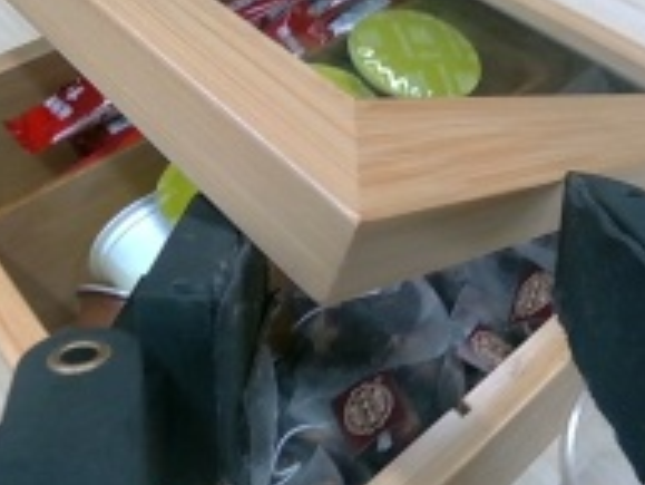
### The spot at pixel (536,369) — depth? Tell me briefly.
It's about 18.9 cm away.

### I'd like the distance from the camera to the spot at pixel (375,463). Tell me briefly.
It's about 20.0 cm away.

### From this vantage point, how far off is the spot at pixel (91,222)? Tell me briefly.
25.1 cm.

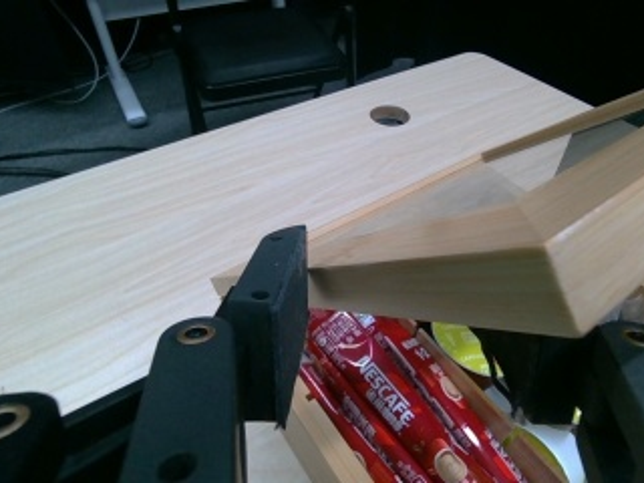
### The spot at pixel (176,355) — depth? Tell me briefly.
It's about 6.7 cm away.

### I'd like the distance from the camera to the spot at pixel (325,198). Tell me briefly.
It's about 42.9 cm away.

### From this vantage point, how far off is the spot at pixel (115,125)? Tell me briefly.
170.4 cm.

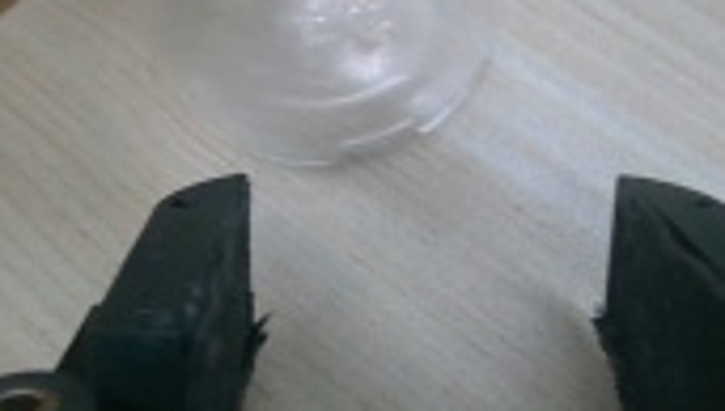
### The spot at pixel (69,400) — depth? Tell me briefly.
It's about 6.5 cm away.

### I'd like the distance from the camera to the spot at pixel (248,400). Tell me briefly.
It's about 11.1 cm away.

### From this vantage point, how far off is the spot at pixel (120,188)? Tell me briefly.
12.4 cm.

